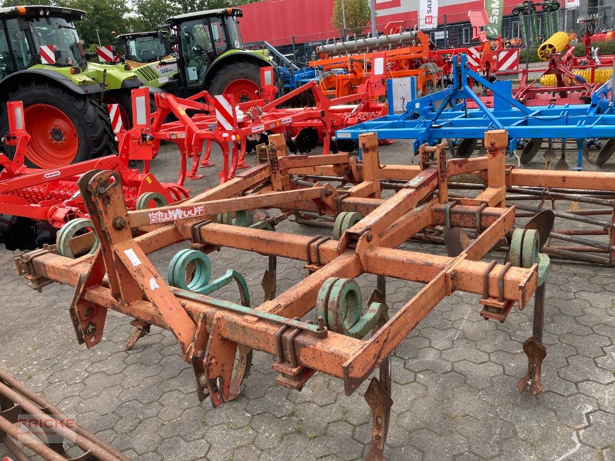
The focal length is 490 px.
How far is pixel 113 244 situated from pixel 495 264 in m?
1.60

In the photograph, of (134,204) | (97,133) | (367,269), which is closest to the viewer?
(367,269)

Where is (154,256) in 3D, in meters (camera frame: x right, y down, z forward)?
(-1.49, 0.25, 4.76)

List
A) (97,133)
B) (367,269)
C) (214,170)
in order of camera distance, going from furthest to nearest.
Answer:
(214,170) → (97,133) → (367,269)

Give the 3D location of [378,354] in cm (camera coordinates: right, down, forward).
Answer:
(24, 42, 166)

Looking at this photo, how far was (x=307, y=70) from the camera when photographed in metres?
11.6

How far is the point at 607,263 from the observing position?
3500mm

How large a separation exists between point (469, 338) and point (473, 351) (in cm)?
15

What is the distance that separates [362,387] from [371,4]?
15060 mm

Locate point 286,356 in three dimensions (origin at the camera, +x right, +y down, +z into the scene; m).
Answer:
(-0.07, 0.45, 1.74)

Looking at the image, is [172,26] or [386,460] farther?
[172,26]

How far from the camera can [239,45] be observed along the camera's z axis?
975cm

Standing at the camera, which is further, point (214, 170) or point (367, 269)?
point (214, 170)

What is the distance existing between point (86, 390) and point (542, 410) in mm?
2431

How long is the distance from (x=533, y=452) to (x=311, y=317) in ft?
5.33

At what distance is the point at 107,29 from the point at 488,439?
35382 millimetres

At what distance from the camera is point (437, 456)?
6.95 ft

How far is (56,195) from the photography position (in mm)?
5059

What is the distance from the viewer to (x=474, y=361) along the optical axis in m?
2.74

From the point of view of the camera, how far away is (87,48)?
28.6m

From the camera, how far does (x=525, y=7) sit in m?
12.8

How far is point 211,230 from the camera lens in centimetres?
294

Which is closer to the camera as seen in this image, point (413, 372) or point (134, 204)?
point (413, 372)
